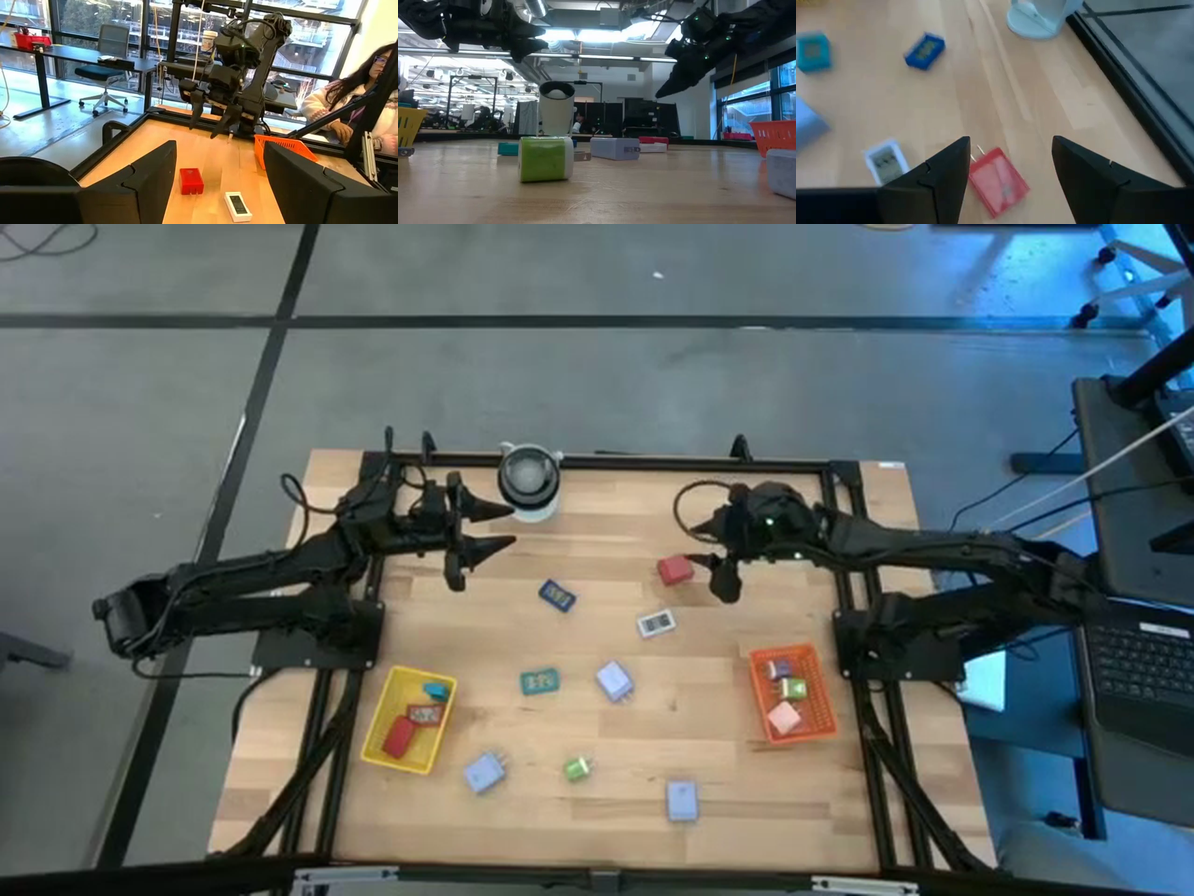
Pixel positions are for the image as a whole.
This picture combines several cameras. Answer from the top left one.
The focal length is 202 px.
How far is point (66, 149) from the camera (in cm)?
200.5
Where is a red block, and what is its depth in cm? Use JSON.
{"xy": [191, 180], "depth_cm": 43.3}
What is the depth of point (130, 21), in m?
3.46
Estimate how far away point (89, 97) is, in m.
3.16
